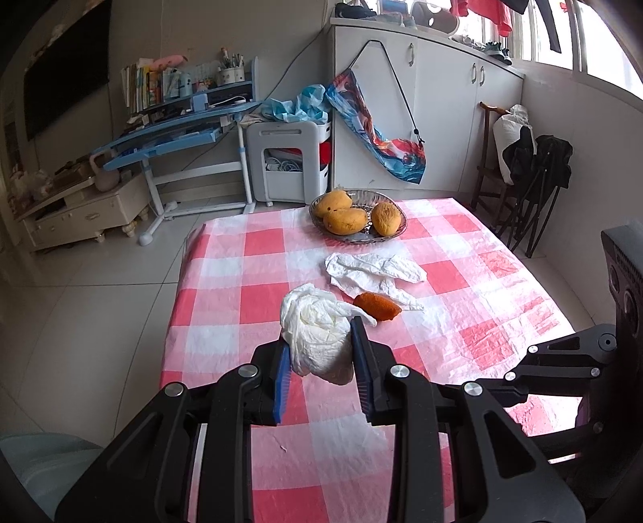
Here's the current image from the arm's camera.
(1) delta depth pixel (x=171, y=267) vs pixel (x=369, y=393), in m?
Solution: 0.877 meters
(2) delta depth pixel (x=284, y=249) vs pixel (x=187, y=311), in m?
Solution: 0.087 meters
(3) delta depth pixel (x=250, y=280) vs pixel (x=349, y=414), in m?
Solution: 0.116 meters
(4) Say the depth of pixel (x=177, y=240). Answer in m.
Solution: 1.101 meters
(5) From pixel (x=284, y=249), how far is pixel (x=250, y=280), in m?
Solution: 0.069 meters
(6) How far apart, point to point, are pixel (x=369, y=393) and pixel (x=187, y=311), in m?
Solution: 0.240 meters
